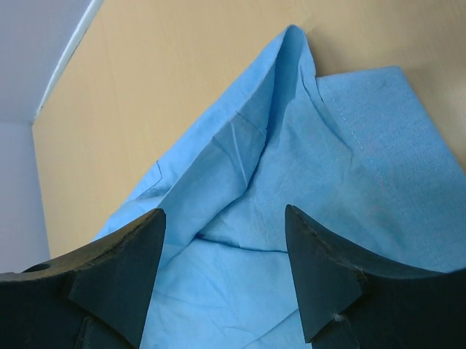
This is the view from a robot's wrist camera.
**Question:** The blue cloth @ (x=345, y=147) within 200 mm of the fingers' ends? True or false?
**Answer:** true

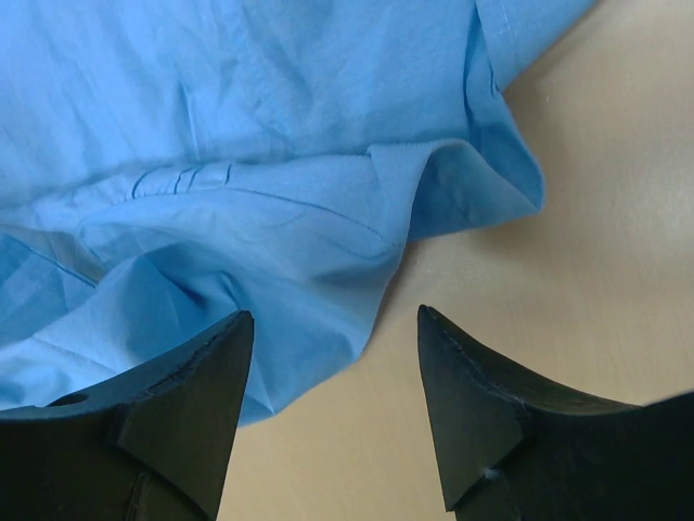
**Question:** The blue cloth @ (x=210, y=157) within 65 mm of the fingers' ends? True or false?
**Answer:** false

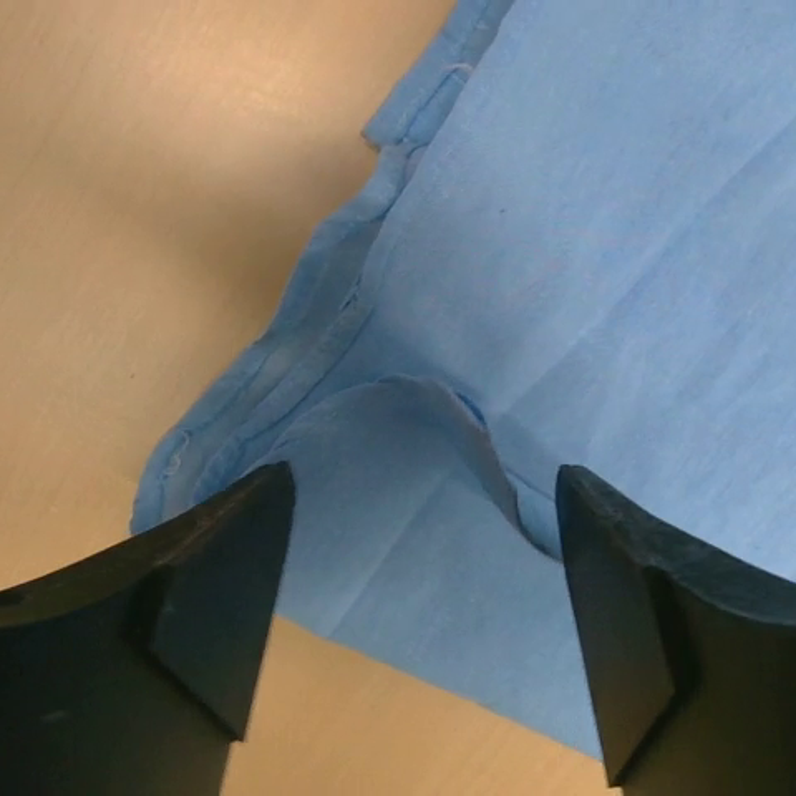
**Question:** The blue cloth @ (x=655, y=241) within 200 mm of the fingers' ends? True or false?
**Answer:** true

